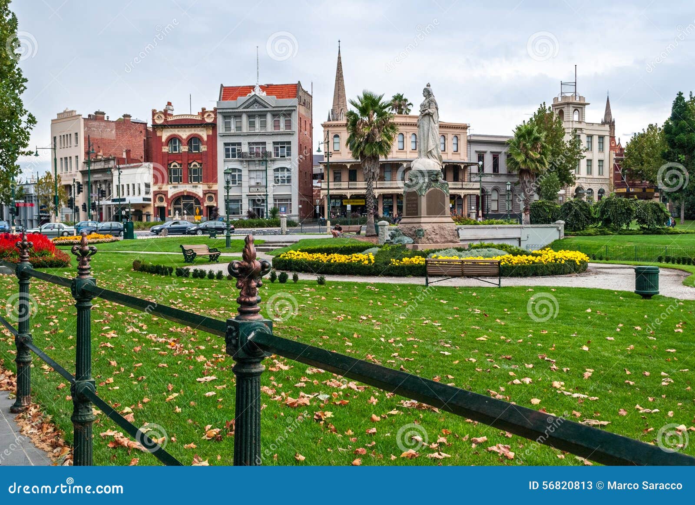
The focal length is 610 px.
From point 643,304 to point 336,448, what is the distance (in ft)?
35.7

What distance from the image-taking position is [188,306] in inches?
480

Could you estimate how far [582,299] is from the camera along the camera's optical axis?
572 inches

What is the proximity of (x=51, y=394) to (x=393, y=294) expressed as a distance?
10.3 meters

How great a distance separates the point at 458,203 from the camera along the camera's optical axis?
241 feet

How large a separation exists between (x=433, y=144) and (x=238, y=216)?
4899cm

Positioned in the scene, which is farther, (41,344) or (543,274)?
(543,274)

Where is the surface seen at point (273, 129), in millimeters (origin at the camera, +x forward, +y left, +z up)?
(71812, 8697, 14385)

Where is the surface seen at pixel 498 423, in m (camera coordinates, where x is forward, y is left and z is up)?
(1.47, -0.36, -0.41)

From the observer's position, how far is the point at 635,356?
8.93 meters

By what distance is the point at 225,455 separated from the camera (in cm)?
495

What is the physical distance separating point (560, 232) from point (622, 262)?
1066 cm

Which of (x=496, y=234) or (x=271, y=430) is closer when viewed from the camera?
(x=271, y=430)

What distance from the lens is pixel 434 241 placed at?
2448cm

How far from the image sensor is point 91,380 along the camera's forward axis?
371 centimetres

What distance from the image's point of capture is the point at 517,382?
7309 millimetres

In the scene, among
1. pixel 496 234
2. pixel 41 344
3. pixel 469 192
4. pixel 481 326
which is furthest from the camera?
pixel 469 192

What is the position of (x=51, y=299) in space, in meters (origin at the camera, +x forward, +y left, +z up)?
(12.80, 6.20, -0.97)

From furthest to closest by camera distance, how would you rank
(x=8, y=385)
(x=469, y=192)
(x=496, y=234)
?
(x=469, y=192)
(x=496, y=234)
(x=8, y=385)

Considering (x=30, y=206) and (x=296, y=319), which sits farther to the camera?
(x=30, y=206)

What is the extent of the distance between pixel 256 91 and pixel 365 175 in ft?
84.1

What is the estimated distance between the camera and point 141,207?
3046 inches

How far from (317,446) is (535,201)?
151ft
